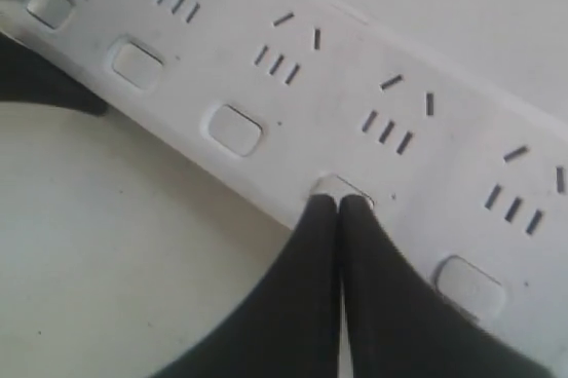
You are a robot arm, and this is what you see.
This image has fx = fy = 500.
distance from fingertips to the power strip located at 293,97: 52 mm
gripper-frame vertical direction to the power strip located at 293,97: up
